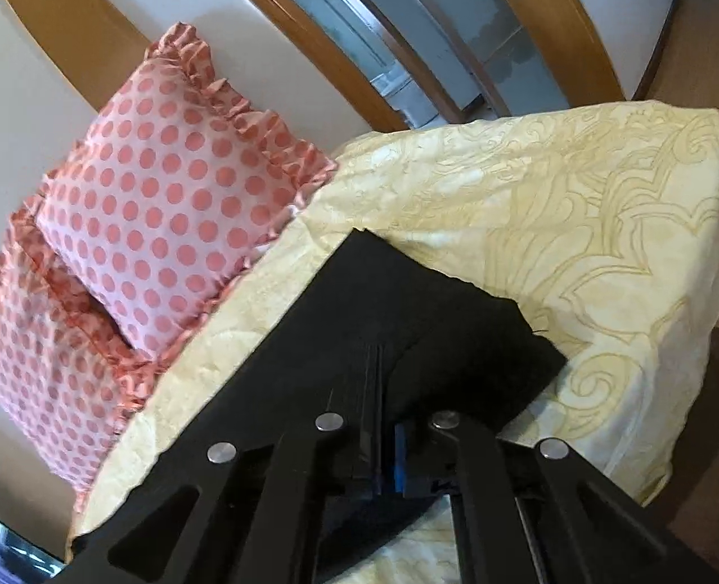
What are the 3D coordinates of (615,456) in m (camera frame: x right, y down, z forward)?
(0.080, 0.055, 0.080)

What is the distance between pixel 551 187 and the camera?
0.517 feet

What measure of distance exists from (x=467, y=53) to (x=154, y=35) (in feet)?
3.50

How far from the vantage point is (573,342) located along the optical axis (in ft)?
0.35

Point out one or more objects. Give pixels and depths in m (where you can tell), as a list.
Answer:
- pale yellow sheet (584, 214): 0.133 m
- pants (443, 315)

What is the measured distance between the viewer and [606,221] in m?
0.12

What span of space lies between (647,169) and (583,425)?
12.4 cm

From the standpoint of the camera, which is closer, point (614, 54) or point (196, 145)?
point (196, 145)

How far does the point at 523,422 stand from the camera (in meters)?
0.10

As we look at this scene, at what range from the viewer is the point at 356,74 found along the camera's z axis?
62.9cm

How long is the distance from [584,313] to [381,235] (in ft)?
0.53

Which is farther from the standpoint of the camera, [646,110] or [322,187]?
[322,187]

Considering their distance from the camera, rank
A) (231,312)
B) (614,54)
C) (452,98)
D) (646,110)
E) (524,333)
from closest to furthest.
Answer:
(524,333) < (646,110) < (231,312) < (614,54) < (452,98)

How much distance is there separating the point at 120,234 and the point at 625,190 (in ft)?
1.84

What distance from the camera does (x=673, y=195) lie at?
10.0 cm

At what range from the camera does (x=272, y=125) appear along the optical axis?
1.625 ft

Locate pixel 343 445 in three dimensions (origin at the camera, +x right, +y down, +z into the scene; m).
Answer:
(-0.004, 0.035, 0.073)

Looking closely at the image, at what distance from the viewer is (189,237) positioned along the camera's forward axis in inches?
17.12
